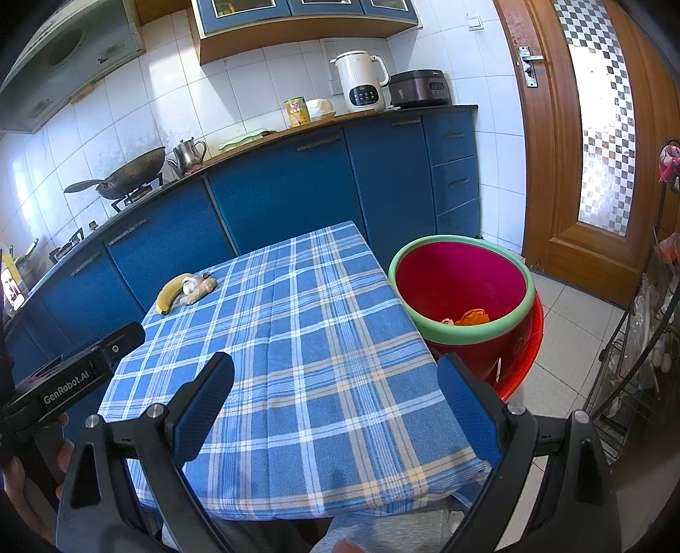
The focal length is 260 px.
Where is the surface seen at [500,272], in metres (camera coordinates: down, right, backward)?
(-0.017, 0.307, -0.429)

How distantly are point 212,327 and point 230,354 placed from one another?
0.096 m

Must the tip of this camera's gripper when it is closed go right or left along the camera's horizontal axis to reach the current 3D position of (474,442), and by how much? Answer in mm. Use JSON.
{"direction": "right", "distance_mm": 46}

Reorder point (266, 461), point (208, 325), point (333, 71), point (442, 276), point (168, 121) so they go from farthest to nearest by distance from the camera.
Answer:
point (333, 71), point (168, 121), point (442, 276), point (208, 325), point (266, 461)

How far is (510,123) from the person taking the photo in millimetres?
843

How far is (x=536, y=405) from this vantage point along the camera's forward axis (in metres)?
0.576

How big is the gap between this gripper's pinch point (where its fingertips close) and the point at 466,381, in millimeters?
65

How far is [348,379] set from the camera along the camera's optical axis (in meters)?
0.265

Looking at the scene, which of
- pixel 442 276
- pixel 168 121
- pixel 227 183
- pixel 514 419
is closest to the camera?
pixel 514 419

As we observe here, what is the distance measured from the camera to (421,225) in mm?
1103

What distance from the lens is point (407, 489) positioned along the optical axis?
15.6 cm

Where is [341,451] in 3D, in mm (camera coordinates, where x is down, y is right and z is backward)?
(153, 3, -199)

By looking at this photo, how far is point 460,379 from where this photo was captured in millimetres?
88

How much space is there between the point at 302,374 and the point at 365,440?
11.1 cm

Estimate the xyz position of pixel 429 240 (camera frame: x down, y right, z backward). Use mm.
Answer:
(-79, 173, -476)

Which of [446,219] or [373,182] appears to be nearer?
[373,182]

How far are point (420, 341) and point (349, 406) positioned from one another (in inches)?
4.29

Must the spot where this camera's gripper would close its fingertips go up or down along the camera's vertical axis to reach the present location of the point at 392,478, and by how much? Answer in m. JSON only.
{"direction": "down", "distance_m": 0.126}

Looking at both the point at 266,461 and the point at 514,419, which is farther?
the point at 266,461

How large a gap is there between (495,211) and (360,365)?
1.336 m

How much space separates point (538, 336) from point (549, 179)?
88.4 cm

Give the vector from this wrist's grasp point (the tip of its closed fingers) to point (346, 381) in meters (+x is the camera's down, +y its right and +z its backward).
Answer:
(0.069, 0.007, -0.134)

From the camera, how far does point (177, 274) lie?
0.701 m

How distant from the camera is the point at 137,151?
32.22 inches

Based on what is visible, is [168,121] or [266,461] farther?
[168,121]

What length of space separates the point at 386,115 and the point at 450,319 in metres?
0.738

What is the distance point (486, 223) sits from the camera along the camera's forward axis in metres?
1.296
